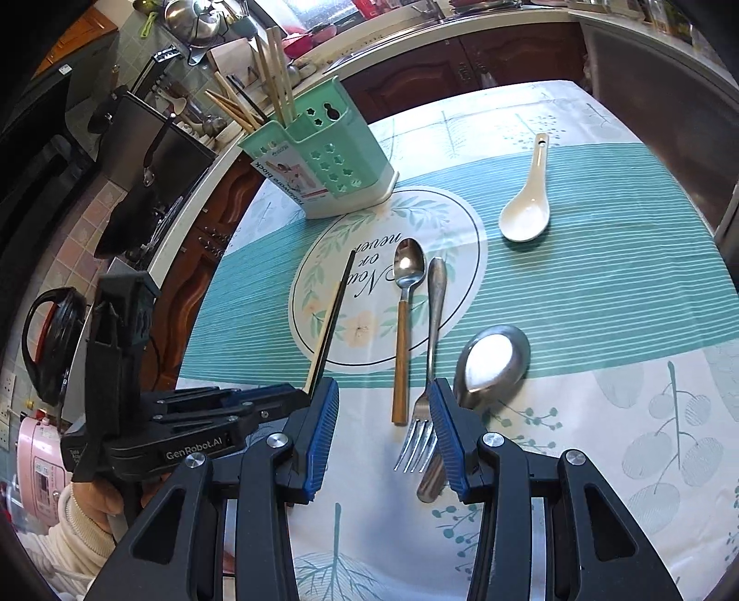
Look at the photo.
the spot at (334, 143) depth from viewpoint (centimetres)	22.4
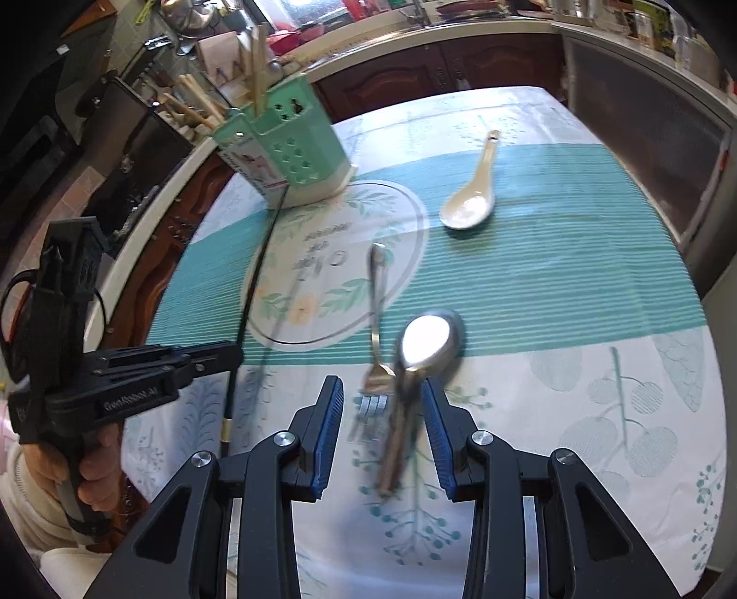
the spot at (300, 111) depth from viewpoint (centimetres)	24.7
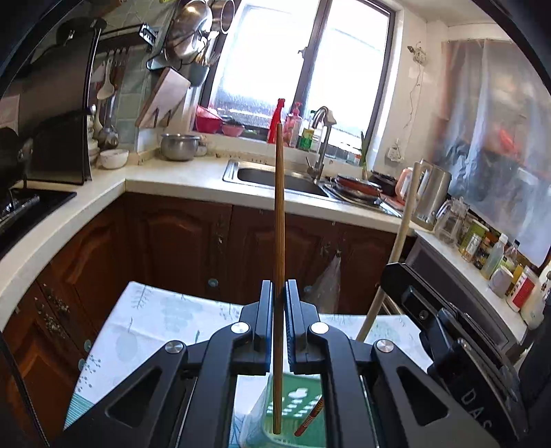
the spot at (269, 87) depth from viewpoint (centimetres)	104.5
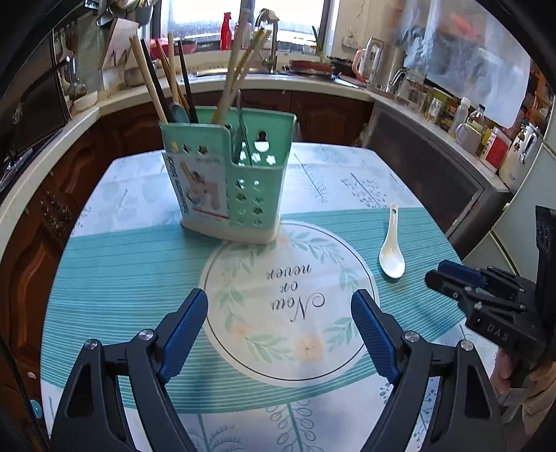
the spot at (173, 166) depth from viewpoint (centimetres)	18.9
